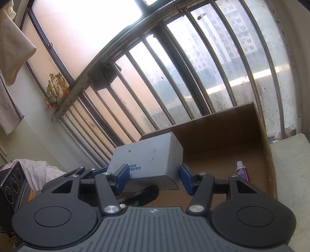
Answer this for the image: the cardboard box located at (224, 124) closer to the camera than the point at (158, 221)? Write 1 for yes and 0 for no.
0

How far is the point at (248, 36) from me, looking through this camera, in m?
0.427

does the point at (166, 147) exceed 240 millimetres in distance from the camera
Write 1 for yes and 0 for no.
0

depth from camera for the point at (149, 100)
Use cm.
80.4

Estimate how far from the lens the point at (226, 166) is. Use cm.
32.8

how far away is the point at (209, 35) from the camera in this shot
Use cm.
50.6

